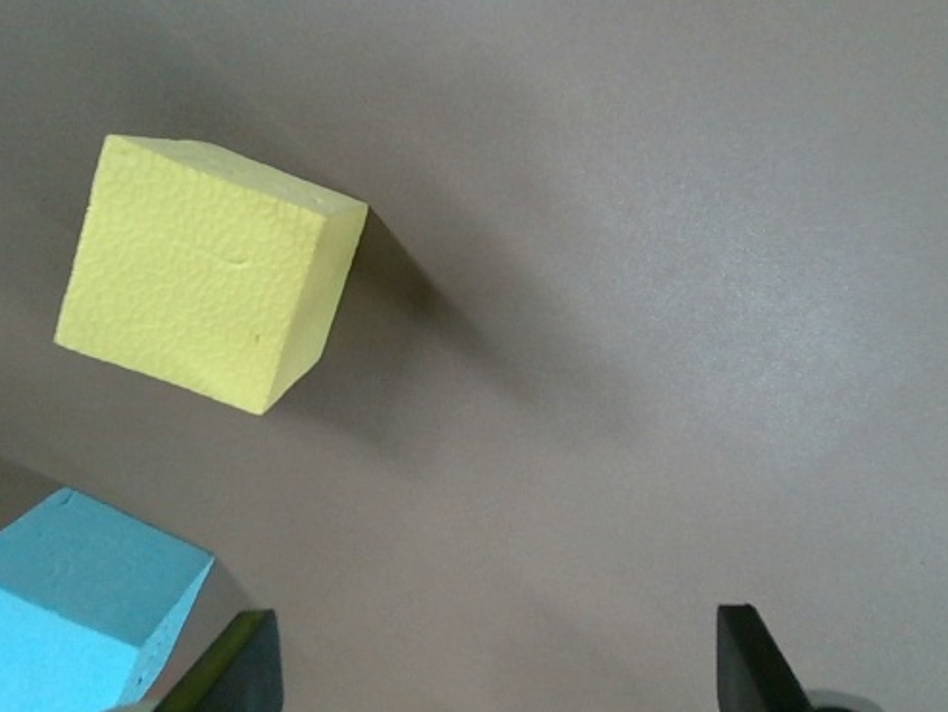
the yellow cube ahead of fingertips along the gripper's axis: 4.7 centimetres
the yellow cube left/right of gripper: Left
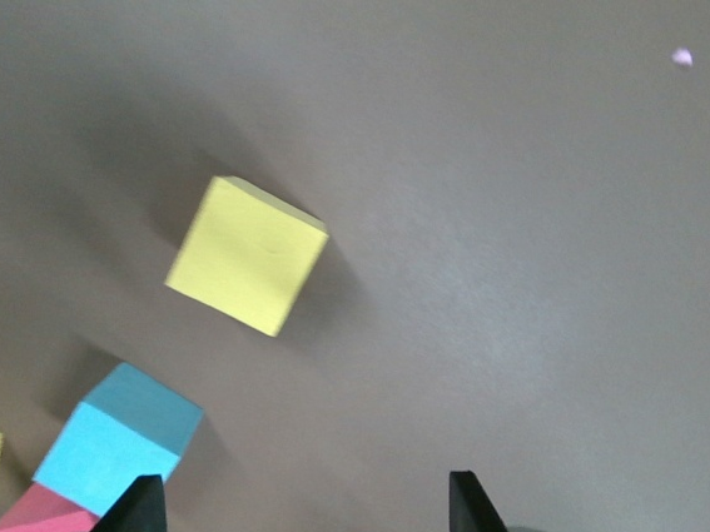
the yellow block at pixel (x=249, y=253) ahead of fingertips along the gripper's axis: 8.5 centimetres
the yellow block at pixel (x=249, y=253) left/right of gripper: Left
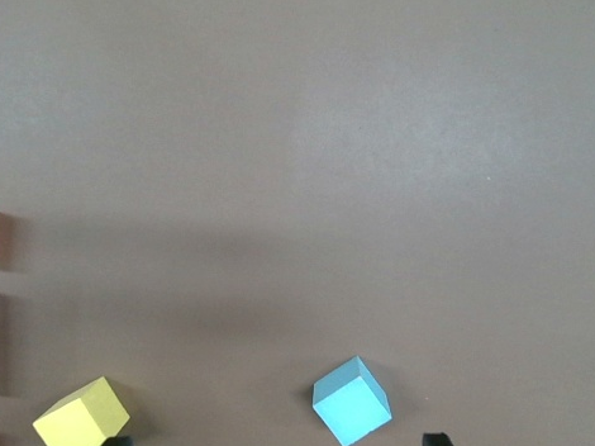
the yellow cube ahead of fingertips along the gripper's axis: 34.2 centimetres
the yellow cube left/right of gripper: Left
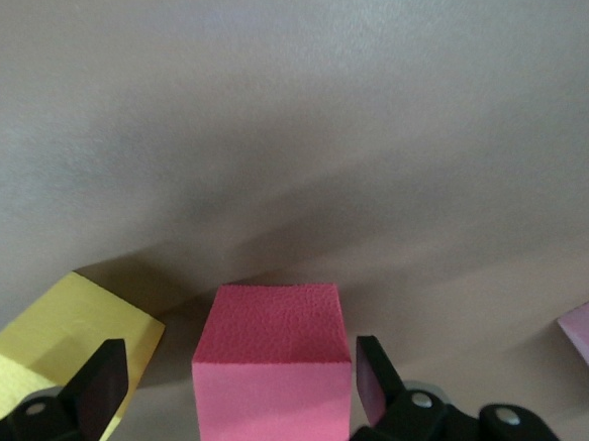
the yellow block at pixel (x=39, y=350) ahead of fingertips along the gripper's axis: 0.5 centimetres
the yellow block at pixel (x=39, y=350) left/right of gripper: Left
